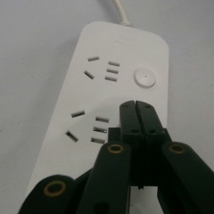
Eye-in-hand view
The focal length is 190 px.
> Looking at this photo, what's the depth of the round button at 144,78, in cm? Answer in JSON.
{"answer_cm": 12.7}
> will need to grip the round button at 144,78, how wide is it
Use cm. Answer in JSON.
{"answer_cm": 1.4}
